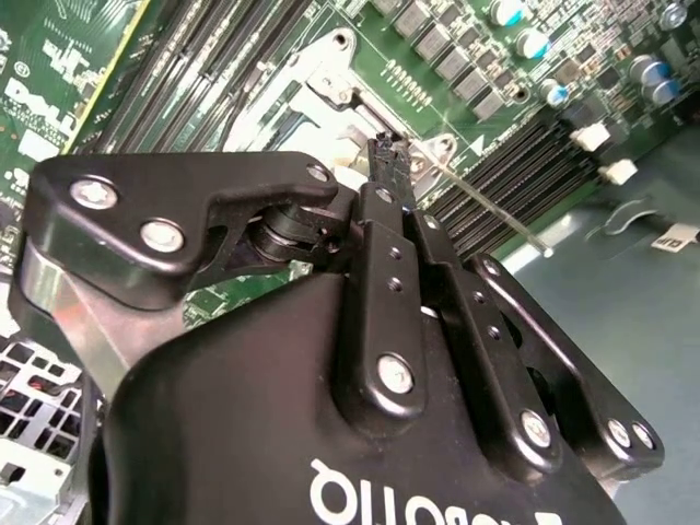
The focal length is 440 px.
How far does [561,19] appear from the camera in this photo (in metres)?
0.15

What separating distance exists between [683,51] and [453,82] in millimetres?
81

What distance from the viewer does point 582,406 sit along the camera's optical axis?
9.5 centimetres

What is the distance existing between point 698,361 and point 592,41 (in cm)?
11.1

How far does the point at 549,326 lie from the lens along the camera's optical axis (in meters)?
0.11

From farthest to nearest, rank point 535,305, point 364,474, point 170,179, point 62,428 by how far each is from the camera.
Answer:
point 62,428 → point 535,305 → point 170,179 → point 364,474

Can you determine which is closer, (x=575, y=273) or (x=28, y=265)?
(x=28, y=265)

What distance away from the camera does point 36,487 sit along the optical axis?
0.595ft

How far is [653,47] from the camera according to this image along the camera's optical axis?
15.1 centimetres

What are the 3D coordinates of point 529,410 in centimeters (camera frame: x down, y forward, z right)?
(2.7, 7.7, 3.2)

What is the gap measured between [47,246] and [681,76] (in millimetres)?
202

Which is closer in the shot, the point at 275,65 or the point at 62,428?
the point at 275,65

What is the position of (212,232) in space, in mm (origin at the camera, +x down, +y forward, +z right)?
(-7, 100, -31)

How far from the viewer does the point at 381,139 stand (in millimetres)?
159

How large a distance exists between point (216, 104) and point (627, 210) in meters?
0.16

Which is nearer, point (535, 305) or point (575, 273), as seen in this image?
point (535, 305)

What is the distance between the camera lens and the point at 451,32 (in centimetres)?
14.8

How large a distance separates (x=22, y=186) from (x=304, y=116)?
0.13 meters

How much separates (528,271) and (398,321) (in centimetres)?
13.7

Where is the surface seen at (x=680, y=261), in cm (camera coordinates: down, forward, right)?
(0.0, 14.3, 11.2)

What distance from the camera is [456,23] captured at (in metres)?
0.15

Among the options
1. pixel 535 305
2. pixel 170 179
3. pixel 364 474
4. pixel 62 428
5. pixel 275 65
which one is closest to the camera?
pixel 364 474

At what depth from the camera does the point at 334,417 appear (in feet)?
0.21
